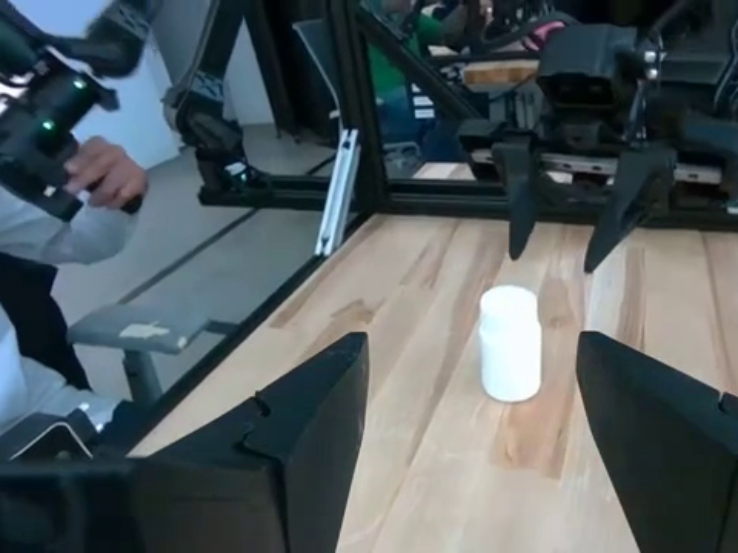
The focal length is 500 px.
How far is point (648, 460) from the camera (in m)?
0.079
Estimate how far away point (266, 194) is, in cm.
68.7
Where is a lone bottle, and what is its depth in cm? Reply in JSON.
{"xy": [509, 341], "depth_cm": 31.1}
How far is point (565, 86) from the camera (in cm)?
30.0
